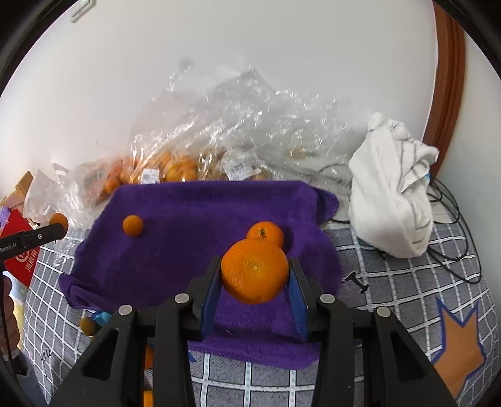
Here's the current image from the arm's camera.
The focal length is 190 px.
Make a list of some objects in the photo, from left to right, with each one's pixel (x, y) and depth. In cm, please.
- purple towel: [145, 248], 24.3 cm
- clear plastic bag: [242, 128], 30.6 cm
- white cloth: [390, 210], 17.7 cm

